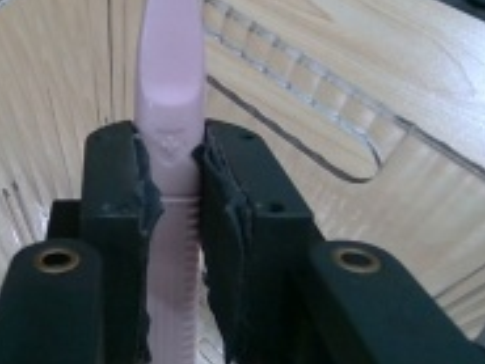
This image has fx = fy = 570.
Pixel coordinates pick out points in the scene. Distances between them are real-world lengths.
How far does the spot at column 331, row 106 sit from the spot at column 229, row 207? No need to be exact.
Straight line: 4 cm.
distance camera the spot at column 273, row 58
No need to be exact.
Looks like 12 cm.
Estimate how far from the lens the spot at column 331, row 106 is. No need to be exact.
The spot at column 331, row 106 sits about 12 cm away.
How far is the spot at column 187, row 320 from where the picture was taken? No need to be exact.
Around 11 cm.
